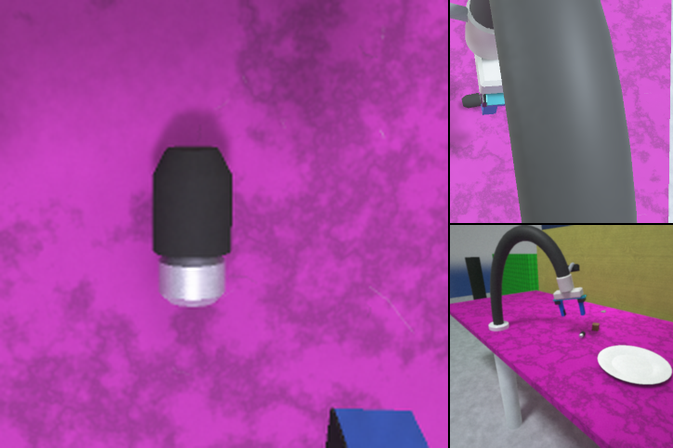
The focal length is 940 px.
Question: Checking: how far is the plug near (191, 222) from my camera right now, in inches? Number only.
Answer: 9.4

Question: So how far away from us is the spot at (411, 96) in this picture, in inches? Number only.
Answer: 10.7

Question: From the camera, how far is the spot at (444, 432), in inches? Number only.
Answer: 11.6

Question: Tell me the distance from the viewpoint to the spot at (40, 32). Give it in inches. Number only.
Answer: 9.5

